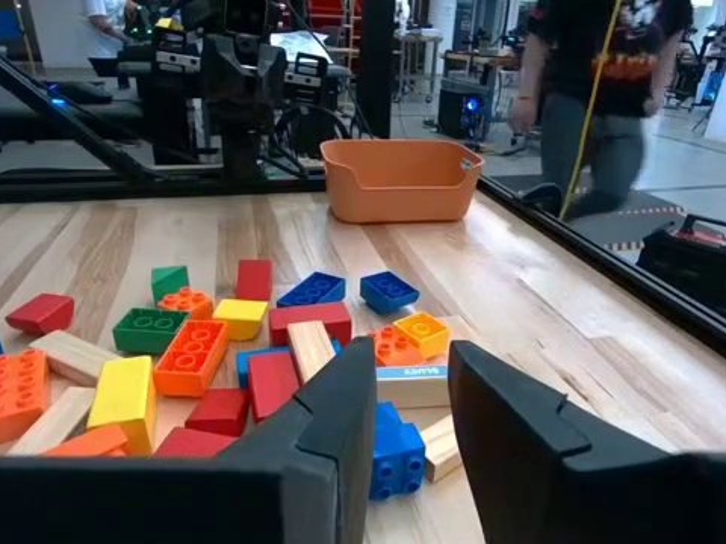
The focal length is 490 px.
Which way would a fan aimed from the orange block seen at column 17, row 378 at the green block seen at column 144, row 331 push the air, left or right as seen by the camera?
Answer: right
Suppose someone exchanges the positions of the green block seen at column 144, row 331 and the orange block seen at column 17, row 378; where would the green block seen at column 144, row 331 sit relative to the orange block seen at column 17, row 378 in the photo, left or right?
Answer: left
